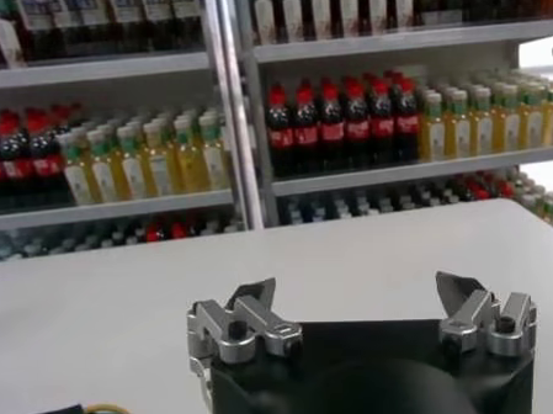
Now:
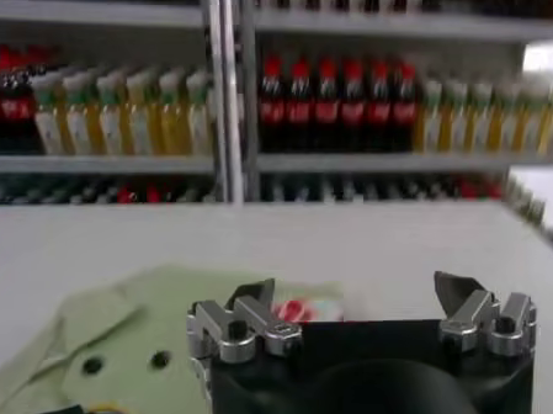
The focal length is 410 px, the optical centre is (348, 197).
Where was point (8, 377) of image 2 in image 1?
out of view
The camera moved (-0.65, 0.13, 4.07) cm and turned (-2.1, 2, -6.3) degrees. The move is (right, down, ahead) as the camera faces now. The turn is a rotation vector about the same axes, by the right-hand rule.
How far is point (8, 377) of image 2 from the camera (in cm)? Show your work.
Same point in image 1: out of view, so can't triangulate
Depth by eye ≈ 28.5 cm
